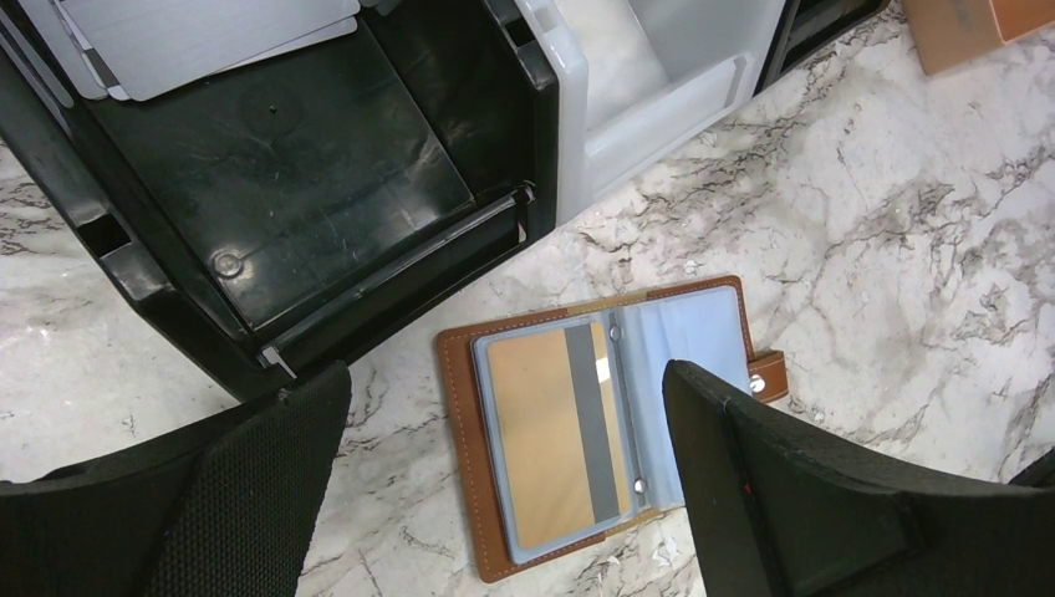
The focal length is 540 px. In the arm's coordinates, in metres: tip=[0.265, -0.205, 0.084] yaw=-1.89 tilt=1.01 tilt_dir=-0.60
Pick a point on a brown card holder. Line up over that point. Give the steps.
Brown card holder: pixel (495, 566)
Going straight down, the gripper lands at: (440, 364)
Offset right in the image ≈ 0.023 m
Offset up in the image ≈ -0.082 m
Image right, in the arm's axes = (cos(yaw), sin(yaw)) = (cos(-1.89), sin(-1.89)) = (-0.314, -0.949)
Image up, in the arm's axes = (-sin(yaw), cos(yaw)) = (0.949, -0.314)
Move = offset right × image right + offset up × image up = 0.023 × (-0.314, -0.949) + (-0.082) × (0.949, -0.314) = (-0.085, 0.004) m
New position = tip + move = (0.265, -0.205) + (-0.085, 0.004) = (0.180, -0.201) m
Distance to move = √((-0.085)² + 0.004²) = 0.085 m
Lined up already (within 0.02 m)? 0.085 ≥ 0.02, so no
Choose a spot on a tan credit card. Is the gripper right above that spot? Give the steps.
Tan credit card: pixel (551, 370)
Going straight down, the gripper lands at: (440, 364)
Offset right in the image ≈ 0.045 m
Offset up in the image ≈ -0.003 m
Image right, in the arm's axes = (cos(yaw), sin(yaw)) = (cos(-1.89), sin(-1.89)) = (-0.314, -0.949)
Image up, in the arm's axes = (-sin(yaw), cos(yaw)) = (0.949, -0.314)
Move = offset right × image right + offset up × image up = 0.045 × (-0.314, -0.949) + (-0.003) × (0.949, -0.314) = (-0.017, -0.042) m
New position = tip + move = (0.265, -0.205) + (-0.017, -0.042) = (0.248, -0.247) m
Distance to move = √((-0.017)² + (-0.042)²) = 0.045 m
Lined up (within 0.02 m)? 0.045 ≥ 0.02, so no
